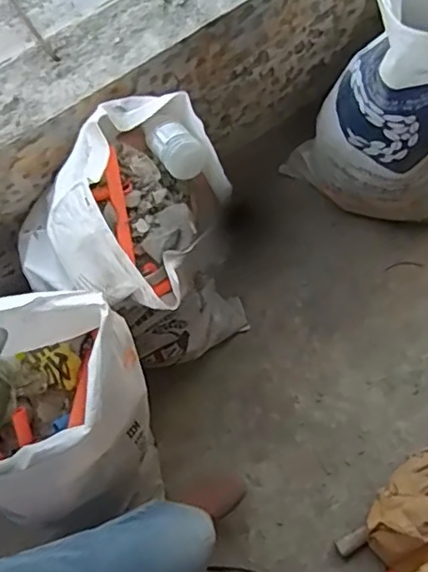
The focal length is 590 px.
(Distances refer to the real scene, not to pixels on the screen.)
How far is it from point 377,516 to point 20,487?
29.85 inches

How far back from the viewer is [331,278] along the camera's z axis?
1396 millimetres

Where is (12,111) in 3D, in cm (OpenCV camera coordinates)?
(-29.7, -25.9, 92.1)

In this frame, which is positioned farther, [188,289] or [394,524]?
[394,524]

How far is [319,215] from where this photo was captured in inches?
56.04

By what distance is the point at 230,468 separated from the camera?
130.4cm

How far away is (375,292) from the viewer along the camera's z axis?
138.2 cm

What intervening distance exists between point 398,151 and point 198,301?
1.612 feet

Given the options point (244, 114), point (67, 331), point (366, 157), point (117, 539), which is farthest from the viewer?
point (244, 114)

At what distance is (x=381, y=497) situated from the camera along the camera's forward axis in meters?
1.176

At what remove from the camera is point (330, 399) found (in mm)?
1323

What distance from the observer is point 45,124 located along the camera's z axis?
0.929m

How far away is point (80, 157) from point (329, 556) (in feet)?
3.075

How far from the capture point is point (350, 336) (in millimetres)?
1361

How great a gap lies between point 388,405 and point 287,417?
0.235 m

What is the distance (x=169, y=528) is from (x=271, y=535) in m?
0.583

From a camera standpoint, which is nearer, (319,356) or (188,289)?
(188,289)

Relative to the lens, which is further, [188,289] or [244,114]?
[244,114]

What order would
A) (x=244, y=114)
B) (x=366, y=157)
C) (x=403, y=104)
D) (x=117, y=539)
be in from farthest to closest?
(x=244, y=114) → (x=366, y=157) → (x=403, y=104) → (x=117, y=539)

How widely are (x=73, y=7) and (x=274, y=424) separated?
902 millimetres

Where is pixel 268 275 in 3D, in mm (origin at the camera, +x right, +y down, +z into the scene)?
(131, -22, 1393)

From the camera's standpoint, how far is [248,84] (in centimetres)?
121.2

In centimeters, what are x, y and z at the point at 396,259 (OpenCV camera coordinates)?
(44.6, -6.4, 140.4)
